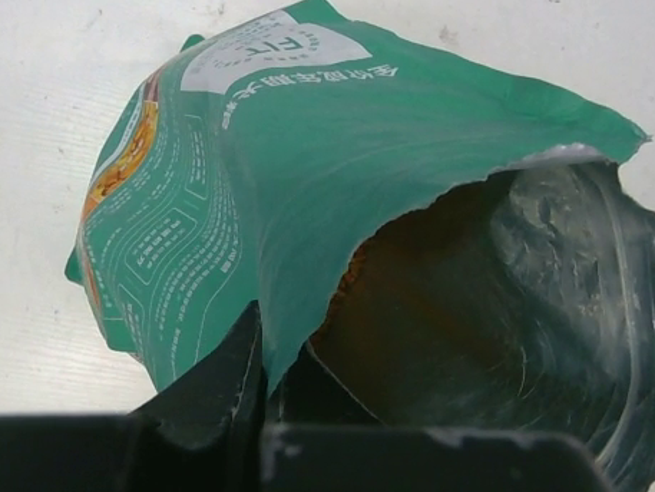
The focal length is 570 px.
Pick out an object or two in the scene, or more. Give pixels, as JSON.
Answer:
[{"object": "pet food", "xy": [404, 310]}]

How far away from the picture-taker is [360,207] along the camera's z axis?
0.105 meters

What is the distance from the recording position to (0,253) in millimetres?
437

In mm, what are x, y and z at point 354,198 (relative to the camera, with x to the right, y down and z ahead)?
(5, -9, 106)

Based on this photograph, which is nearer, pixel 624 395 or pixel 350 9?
pixel 624 395

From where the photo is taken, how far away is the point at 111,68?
1.457ft

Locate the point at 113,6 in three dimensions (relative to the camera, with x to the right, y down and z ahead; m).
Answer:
(-0.171, -0.192, 0.442)

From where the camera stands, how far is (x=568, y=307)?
0.138 m

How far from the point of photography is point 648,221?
13.1cm

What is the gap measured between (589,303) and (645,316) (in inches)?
0.46

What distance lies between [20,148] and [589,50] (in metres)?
0.497

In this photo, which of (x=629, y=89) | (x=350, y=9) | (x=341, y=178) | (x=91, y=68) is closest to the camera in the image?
(x=341, y=178)

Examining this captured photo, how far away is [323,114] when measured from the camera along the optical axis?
0.126m

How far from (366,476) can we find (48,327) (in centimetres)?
47.8

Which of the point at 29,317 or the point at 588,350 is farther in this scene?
the point at 29,317

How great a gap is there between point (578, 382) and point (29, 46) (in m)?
0.460

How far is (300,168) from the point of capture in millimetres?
117

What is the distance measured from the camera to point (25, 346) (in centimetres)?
44.4
